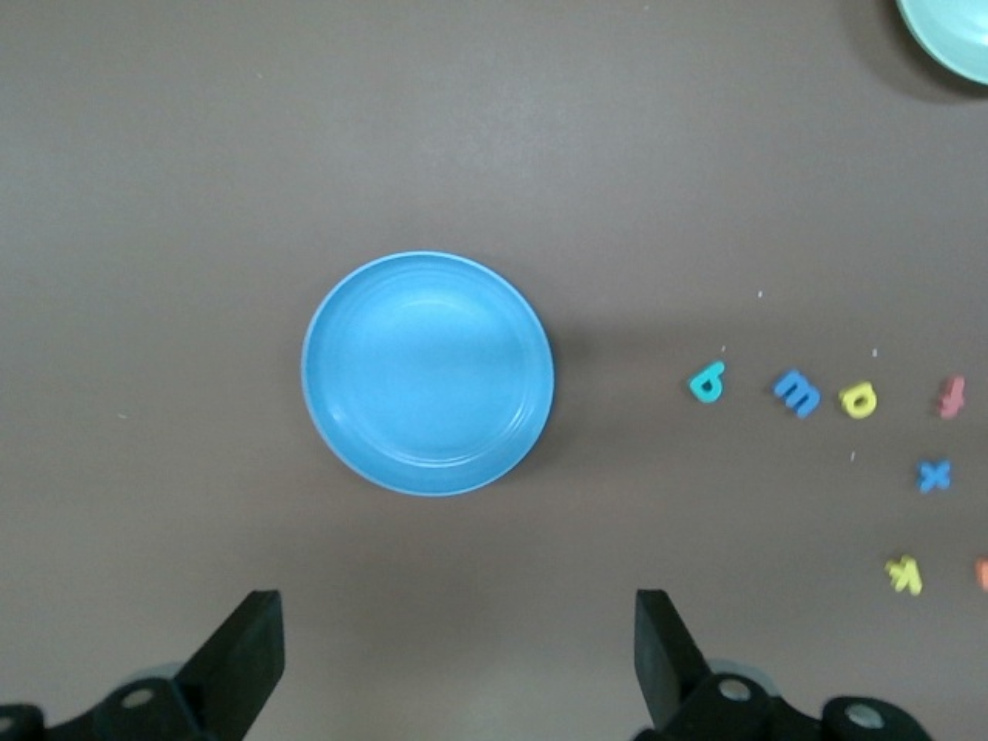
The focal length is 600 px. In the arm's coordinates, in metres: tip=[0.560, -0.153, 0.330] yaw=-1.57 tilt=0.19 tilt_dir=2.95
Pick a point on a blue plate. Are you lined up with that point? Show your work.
Blue plate: pixel (429, 374)
Spot straight below the gripper: (500, 344)
Gap right in the image ≈ -0.057 m
Gap up in the image ≈ -0.024 m
Image right, in the arm's axes = (cos(yaw), sin(yaw)) = (cos(-1.57), sin(-1.57)) = (0.001, -1.000)
Image up, in the arm's axes = (-sin(yaw), cos(yaw)) = (1.000, 0.001)
Move = gap right × image right + gap up × image up = -0.057 × (0.001, -1.000) + (-0.024) × (1.000, 0.001) = (-0.024, 0.057) m
New position = tip + move = (0.560, -0.153) + (-0.024, 0.057) = (0.536, -0.096) m
Length of the move = √((-0.024)² + 0.057²) = 0.062 m
Lined up (within 0.02 m)? 0.062 ≥ 0.02, so no
